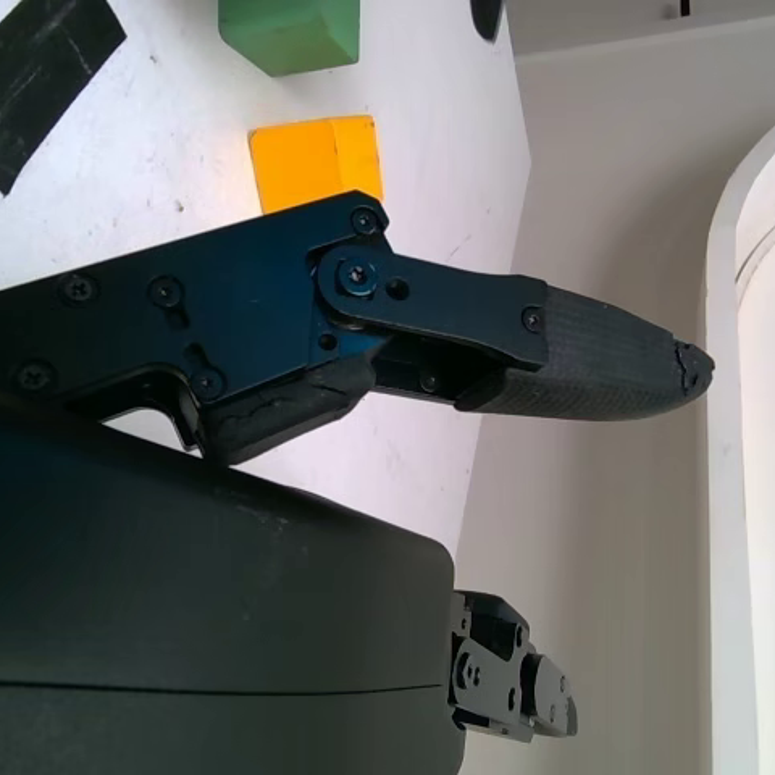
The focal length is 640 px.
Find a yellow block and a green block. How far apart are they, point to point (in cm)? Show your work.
Yellow block: at (312, 160), depth ≈ 26.2 cm
Green block: at (286, 36), depth ≈ 24.8 cm
Difference across the image ≈ 4.5 cm
Depth difference = 26.2 - 24.8 = 1.4 cm
Straight-line distance = √(difference across the image² + depth difference²) = √(4.5² + 1.4²) = 4.7 cm
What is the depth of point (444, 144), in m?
0.478
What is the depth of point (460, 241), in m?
0.520
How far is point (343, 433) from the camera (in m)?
0.339
